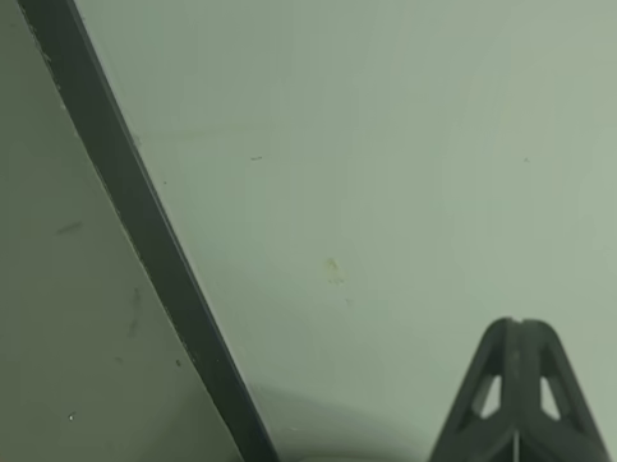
depth reading for the spot at pixel (x=203, y=75): 60 cm
the spot at pixel (x=28, y=291) depth from viewpoint: 61 cm
depth at the spot at pixel (x=493, y=243): 57 cm
